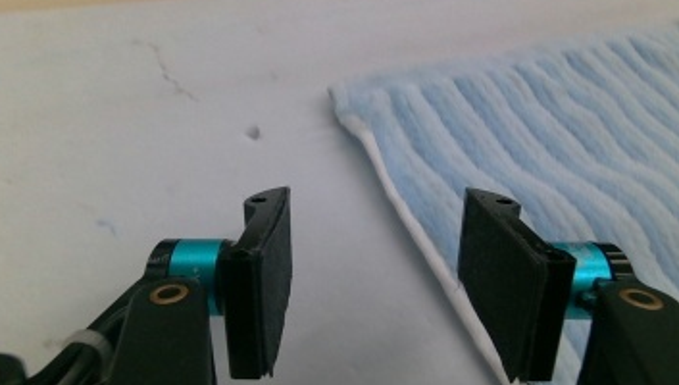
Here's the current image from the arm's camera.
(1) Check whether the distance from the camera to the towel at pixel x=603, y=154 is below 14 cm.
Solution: no
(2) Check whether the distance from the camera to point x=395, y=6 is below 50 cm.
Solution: yes
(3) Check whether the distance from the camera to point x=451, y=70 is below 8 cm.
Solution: no
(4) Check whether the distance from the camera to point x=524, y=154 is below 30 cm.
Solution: yes
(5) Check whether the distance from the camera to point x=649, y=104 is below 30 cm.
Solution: yes
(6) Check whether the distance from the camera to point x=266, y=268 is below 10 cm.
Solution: yes
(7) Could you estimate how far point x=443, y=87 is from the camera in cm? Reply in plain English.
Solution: Point x=443, y=87 sits 19.2 cm from the camera.
